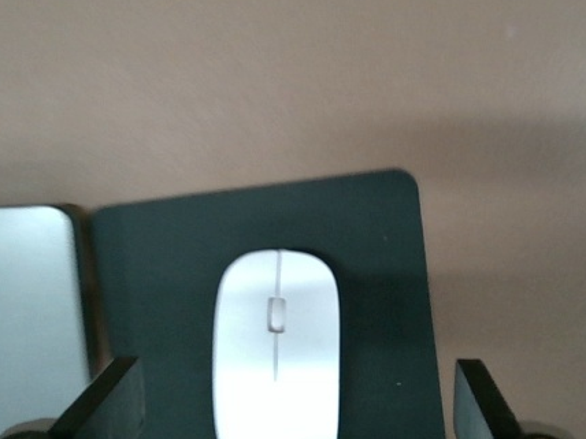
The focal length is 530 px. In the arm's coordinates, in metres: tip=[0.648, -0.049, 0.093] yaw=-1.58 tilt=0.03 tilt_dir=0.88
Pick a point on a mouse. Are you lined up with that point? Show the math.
Mouse: at (277, 305)
Spot straight below the gripper: (314, 309)
Offset right in the image ≈ -0.017 m
Offset up in the image ≈ 0.003 m
Image right, in the arm's axes = (cos(yaw), sin(yaw)) = (cos(-1.58), sin(-1.58)) = (-0.009, -1.000)
Image up, in the arm's axes = (-sin(yaw), cos(yaw)) = (1.000, -0.009)
Move = offset right × image right + offset up × image up = -0.017 × (-0.009, -1.000) + 0.003 × (1.000, -0.009) = (0.003, 0.017) m
New position = tip + move = (0.648, -0.049) + (0.003, 0.017) = (0.651, -0.032) m
Distance to move = √(0.003² + 0.017²) = 0.017 m
Lined up (within 0.02 m)? 0.017 < 0.02, so yes
